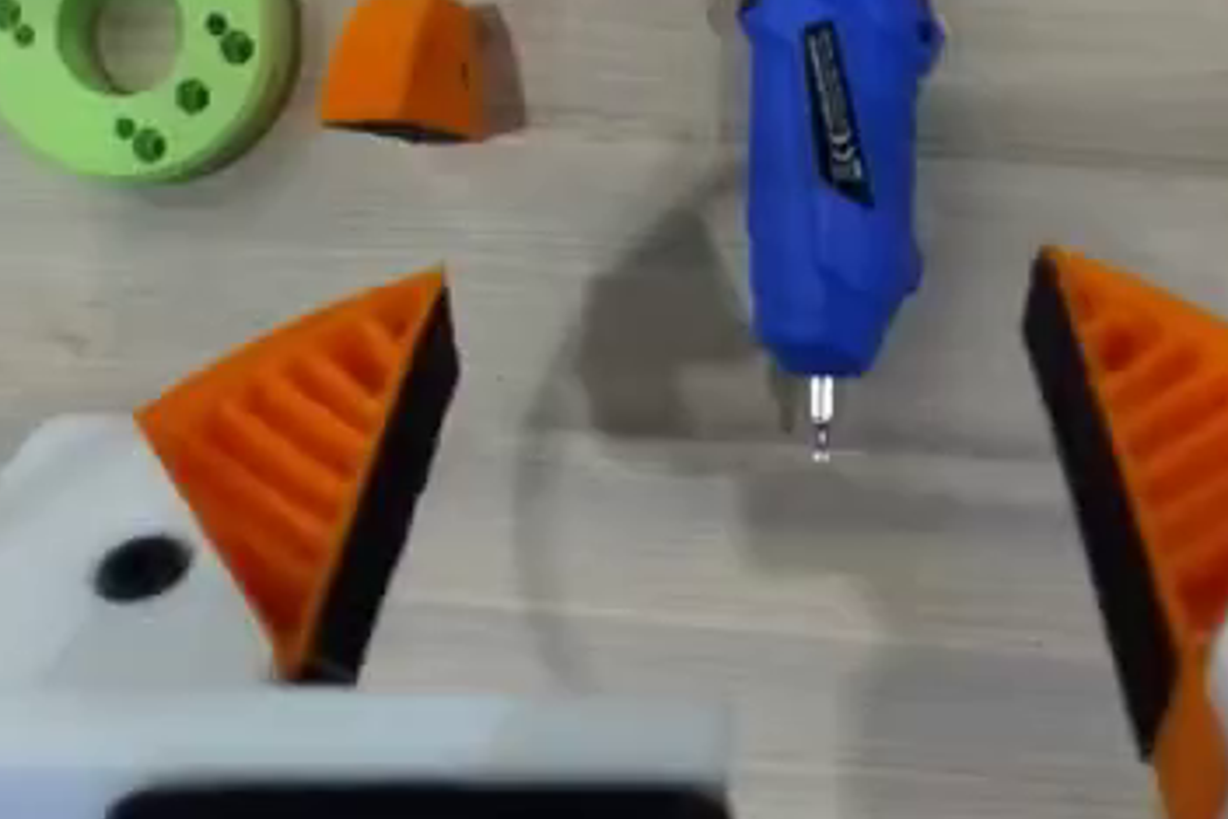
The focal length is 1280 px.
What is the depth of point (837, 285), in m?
0.340
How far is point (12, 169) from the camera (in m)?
0.393
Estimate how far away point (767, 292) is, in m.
0.345
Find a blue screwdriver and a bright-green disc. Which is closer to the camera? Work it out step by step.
Blue screwdriver: pixel (837, 1), depth ≈ 34.2 cm
Bright-green disc: pixel (134, 33), depth ≈ 38.9 cm
Compare the depths: 34.2 < 38.9
Answer: blue screwdriver
